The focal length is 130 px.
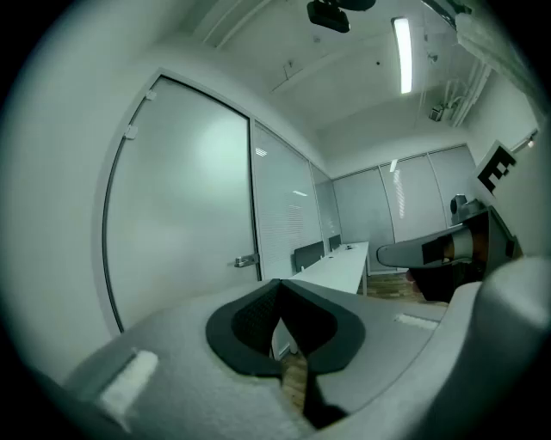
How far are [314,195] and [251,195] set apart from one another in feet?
3.90

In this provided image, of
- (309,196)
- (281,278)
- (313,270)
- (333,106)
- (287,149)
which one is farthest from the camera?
(333,106)

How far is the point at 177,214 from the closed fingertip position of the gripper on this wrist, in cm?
67.6

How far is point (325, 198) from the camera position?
2244mm

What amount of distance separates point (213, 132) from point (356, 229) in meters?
2.90

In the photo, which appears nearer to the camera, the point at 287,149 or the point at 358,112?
the point at 287,149

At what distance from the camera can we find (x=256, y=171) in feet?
3.43

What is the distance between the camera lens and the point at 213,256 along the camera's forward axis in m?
0.67

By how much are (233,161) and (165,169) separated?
47.1 centimetres

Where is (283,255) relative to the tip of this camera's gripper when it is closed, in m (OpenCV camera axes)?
(0.056, 0.282, 1.011)

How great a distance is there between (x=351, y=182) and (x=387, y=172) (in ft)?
2.64

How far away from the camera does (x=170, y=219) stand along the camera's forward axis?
0.53 m

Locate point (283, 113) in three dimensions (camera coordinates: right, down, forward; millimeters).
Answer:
(114, -1677, 1736)

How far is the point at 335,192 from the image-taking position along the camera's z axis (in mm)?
2851

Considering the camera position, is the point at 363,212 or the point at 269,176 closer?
the point at 269,176

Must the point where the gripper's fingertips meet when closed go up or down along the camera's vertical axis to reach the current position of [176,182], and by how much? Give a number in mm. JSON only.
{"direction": "up", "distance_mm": 238}

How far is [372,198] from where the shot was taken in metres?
2.33

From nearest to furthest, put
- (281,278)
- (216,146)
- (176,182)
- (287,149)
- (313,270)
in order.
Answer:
(176,182) → (216,146) → (281,278) → (313,270) → (287,149)

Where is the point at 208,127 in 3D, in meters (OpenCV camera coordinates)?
(-0.478, -0.640, 0.747)

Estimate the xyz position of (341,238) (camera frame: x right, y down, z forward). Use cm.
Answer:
(142.0, 45.3, 265.4)

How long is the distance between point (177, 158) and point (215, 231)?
0.47 metres

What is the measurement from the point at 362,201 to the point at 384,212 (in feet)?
1.64

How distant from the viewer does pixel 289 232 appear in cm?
124.6

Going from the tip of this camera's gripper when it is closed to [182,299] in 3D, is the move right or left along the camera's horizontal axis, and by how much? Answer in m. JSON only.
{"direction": "left", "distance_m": 0.464}

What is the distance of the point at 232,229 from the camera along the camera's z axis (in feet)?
2.63

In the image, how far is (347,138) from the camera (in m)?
2.62

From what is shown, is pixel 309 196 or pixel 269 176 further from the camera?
pixel 309 196
